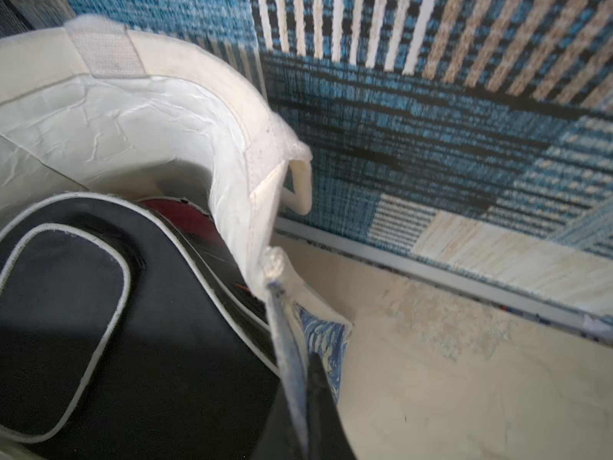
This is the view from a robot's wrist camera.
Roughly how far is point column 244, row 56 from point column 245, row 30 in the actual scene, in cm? 2.3
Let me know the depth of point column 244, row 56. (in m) 0.240
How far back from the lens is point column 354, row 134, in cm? 26.9
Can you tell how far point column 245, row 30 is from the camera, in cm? 22.0
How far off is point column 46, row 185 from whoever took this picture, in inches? 8.5
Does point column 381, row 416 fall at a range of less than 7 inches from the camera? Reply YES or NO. NO.
